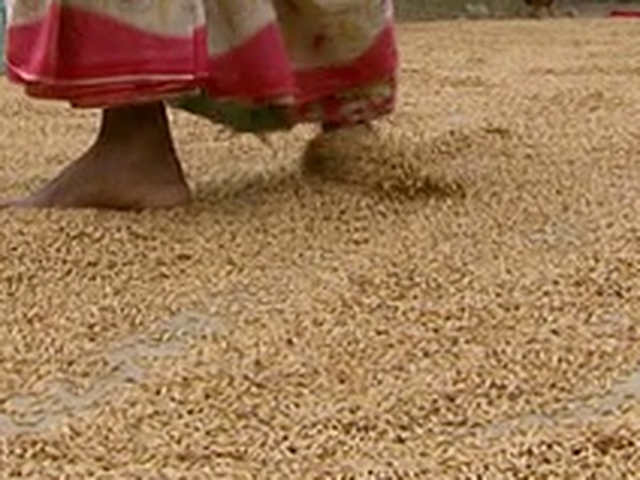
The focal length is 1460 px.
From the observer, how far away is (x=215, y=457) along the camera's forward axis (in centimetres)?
120

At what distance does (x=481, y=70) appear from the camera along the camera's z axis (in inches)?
186

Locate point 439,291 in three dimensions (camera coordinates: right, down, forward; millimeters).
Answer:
(140, 60, 1717)

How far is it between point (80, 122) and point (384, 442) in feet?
7.09

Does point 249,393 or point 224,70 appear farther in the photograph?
point 224,70

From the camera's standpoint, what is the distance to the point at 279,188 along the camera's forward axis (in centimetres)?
234

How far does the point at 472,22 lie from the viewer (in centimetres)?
859

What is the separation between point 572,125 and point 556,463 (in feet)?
6.83

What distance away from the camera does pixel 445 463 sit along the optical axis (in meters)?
1.18

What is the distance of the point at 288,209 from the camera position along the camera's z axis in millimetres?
2164

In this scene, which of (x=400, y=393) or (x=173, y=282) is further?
(x=173, y=282)

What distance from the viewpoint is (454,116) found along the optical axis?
340cm

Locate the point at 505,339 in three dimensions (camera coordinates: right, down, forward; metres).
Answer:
(0.19, 0.10, 1.52)

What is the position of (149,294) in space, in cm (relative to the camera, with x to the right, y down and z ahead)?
(-20, 6, 171)

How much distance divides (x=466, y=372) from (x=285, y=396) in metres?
0.18

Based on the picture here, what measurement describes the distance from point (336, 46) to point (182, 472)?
48.1 inches

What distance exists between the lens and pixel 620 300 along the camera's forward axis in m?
1.68

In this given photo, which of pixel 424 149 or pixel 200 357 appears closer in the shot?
pixel 200 357

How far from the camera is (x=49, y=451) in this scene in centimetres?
120

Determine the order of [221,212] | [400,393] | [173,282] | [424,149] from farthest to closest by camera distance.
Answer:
[424,149]
[221,212]
[173,282]
[400,393]

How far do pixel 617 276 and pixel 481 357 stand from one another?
39cm

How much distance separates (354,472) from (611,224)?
1005 mm

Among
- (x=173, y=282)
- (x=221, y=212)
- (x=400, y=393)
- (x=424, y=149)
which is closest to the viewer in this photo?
(x=400, y=393)
